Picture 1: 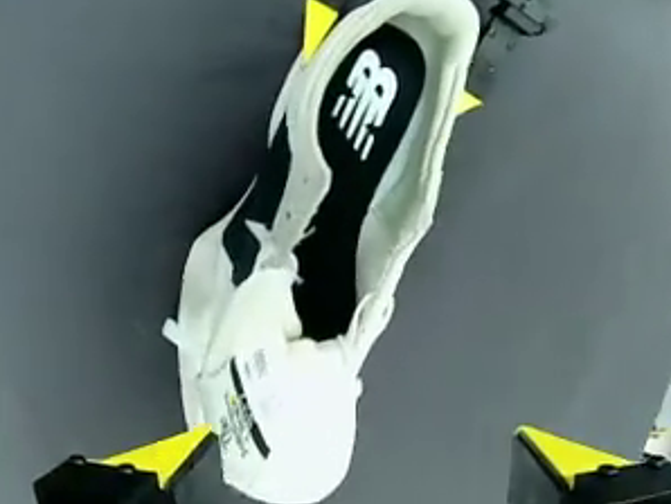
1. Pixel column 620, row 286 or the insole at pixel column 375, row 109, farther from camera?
Pixel column 620, row 286.
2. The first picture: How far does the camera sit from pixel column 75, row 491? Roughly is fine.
7 centimetres.
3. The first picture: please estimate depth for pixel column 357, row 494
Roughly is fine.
32 centimetres.
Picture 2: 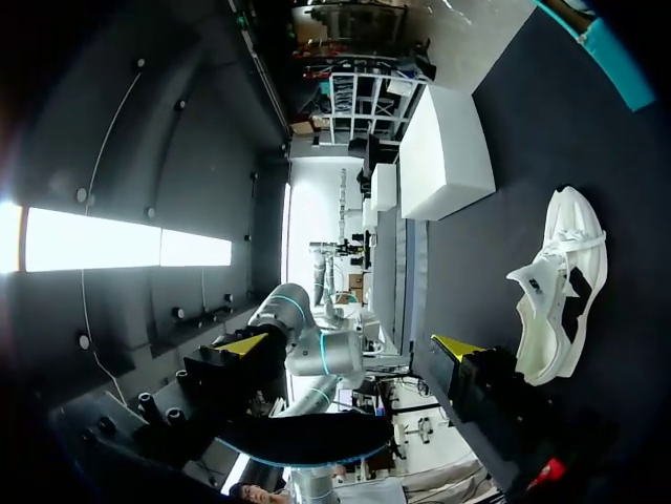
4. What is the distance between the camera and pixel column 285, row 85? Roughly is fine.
251 centimetres.
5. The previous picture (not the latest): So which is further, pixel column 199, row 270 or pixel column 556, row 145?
Pixel column 556, row 145.
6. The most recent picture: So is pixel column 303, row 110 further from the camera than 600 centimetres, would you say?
No.
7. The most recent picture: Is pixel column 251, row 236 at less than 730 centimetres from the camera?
Yes.
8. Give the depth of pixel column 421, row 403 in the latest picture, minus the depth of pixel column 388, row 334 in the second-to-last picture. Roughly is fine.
225 centimetres.
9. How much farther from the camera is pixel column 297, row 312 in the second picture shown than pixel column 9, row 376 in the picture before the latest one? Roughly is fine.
17 centimetres.
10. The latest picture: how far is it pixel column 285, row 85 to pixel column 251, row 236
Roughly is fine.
330 centimetres.
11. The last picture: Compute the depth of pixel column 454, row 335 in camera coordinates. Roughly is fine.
61 centimetres.
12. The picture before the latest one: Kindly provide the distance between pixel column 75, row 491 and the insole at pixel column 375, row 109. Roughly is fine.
24 centimetres.
